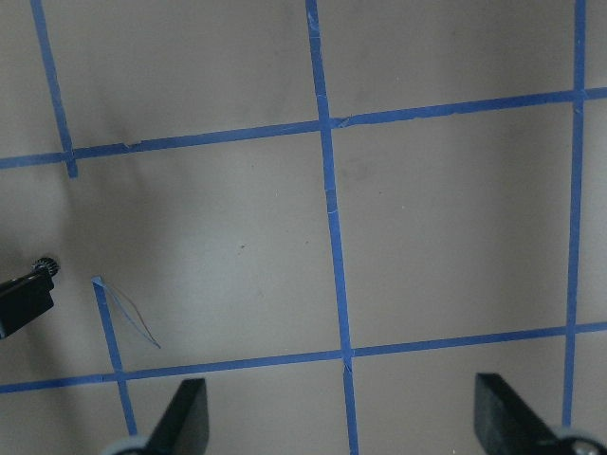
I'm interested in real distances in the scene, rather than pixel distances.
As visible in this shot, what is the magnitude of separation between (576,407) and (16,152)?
642mm

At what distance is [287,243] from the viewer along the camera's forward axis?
443mm

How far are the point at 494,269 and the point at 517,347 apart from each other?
0.307 ft

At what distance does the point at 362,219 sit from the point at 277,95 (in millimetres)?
144

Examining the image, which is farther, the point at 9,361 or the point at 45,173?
the point at 9,361

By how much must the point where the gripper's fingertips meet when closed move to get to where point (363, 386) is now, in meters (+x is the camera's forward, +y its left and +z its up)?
(0.321, -0.052, -0.115)

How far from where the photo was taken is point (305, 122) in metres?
0.415

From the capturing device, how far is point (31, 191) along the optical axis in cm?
43.0

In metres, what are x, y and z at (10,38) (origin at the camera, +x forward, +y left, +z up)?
(0.397, 0.267, 0.172)

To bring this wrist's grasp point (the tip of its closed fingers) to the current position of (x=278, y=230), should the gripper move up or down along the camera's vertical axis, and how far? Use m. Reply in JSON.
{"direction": "up", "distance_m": 0.054}

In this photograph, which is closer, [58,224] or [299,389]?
[58,224]

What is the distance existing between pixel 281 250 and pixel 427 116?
0.627ft

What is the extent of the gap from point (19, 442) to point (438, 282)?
0.500 meters

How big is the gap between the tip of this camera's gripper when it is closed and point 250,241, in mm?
293

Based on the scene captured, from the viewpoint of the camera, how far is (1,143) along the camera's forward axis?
419mm

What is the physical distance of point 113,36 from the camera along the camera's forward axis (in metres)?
0.397

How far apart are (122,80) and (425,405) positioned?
0.455 m

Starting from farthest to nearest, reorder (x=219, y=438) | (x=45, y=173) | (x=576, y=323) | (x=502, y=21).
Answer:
(x=219, y=438)
(x=576, y=323)
(x=45, y=173)
(x=502, y=21)

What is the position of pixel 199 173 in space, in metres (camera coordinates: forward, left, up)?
(0.426, 0.102, 0.052)

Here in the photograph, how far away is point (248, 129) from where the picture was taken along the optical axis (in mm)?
416

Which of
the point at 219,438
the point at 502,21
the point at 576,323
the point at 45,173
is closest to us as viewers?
the point at 502,21

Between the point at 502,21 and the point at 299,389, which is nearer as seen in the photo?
the point at 502,21

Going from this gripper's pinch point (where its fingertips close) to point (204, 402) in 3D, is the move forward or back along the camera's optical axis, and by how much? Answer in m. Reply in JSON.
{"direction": "back", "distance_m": 0.019}

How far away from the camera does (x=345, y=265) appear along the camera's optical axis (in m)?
0.448

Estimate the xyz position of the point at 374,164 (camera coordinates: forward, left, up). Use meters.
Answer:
(0.424, -0.066, 0.061)

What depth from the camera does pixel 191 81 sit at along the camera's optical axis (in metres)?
0.406

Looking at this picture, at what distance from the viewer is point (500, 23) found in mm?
395
